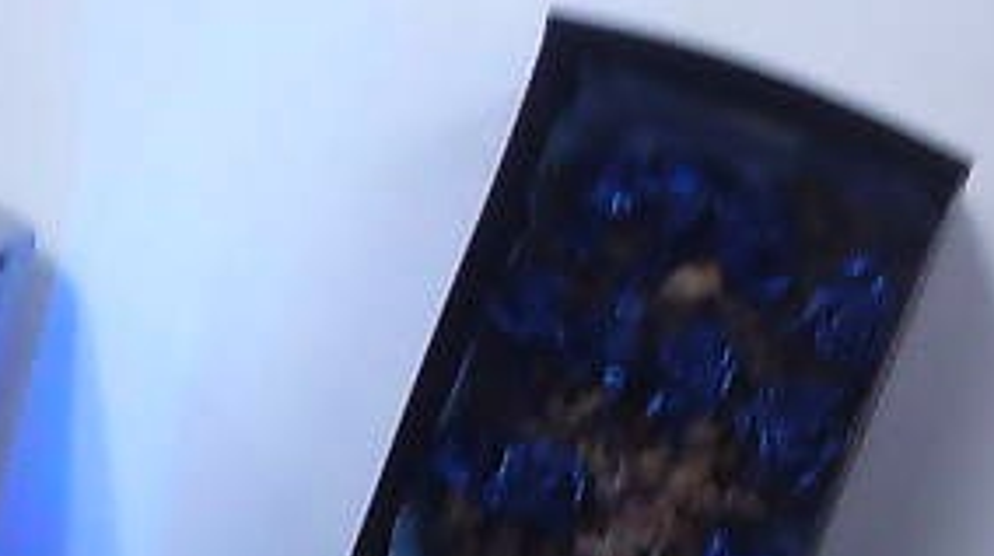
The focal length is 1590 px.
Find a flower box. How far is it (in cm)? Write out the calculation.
Position in the image: (638, 477)
Edge pixels: (416, 384), (818, 539)
Span in pixels = √((818 − 416)² + (539 − 384)²) = 431 px
True span ≈ 21.1 cm
Distance = focal length × true span ÷ span in pixels = 1590 × 21.1 ÷ 431 = 77.8 cm
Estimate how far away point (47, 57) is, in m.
0.96
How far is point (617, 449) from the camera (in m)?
0.80
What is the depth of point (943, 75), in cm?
81.5
